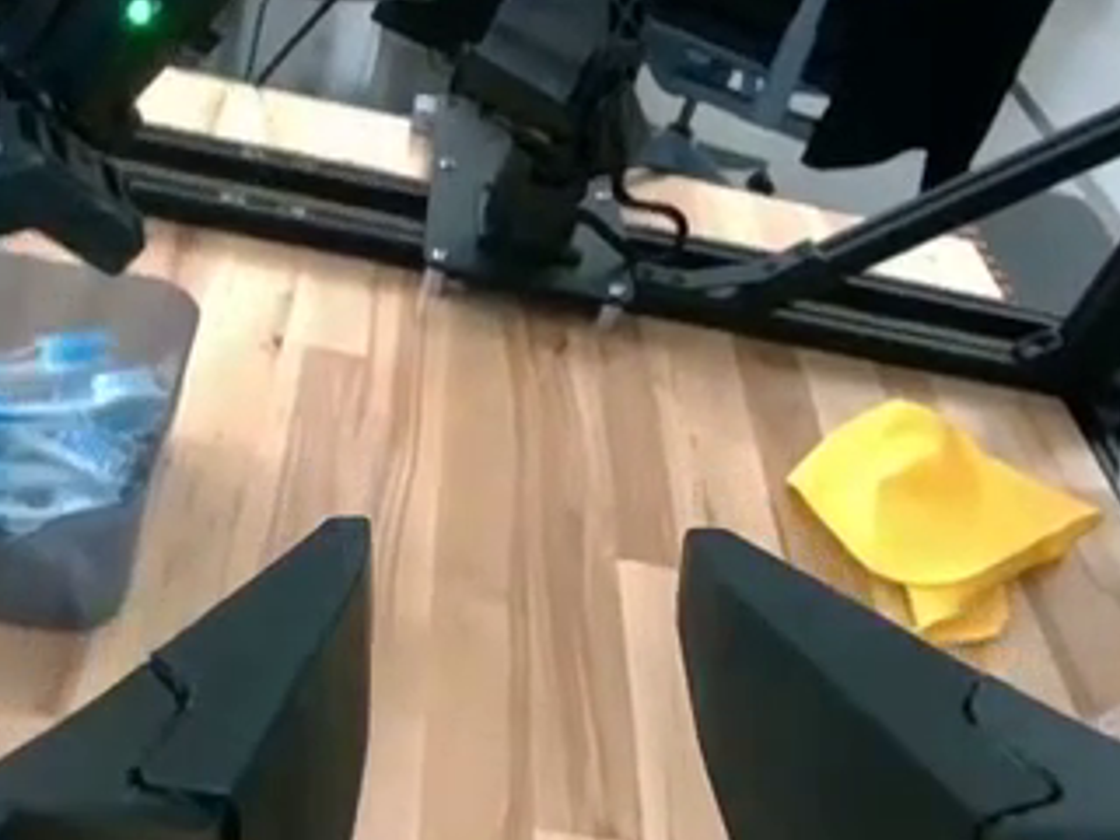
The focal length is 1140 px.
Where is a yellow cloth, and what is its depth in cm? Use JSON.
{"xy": [936, 512], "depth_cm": 57.7}
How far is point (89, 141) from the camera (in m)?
0.390
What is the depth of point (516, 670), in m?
0.482
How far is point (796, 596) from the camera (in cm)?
8.9
